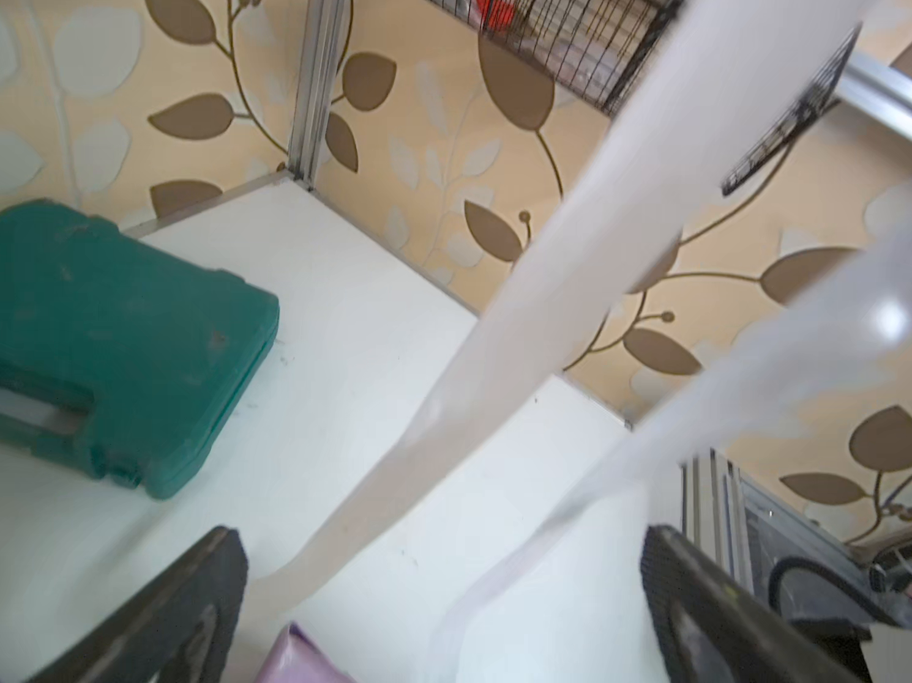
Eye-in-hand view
Which direction and how far sideways to align the fingertips with the green tool case at pixel (x=49, y=343), in cm? A rough figure will do.

29 cm to the left

Looking at this photo, what's the depth of the green tool case at pixel (x=49, y=343), in cm? A rough figure will do.

30 cm

